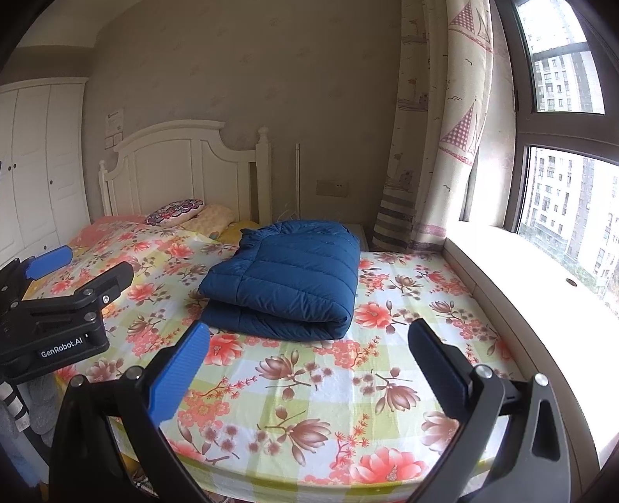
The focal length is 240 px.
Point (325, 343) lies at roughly 38.7 cm from the camera.
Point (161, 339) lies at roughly 35.9 cm from the camera.
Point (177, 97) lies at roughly 111.3 cm from the camera.
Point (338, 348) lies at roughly 37.8 cm from the camera.
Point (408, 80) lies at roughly 80.4 cm from the camera.
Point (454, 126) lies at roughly 47.3 cm from the camera.
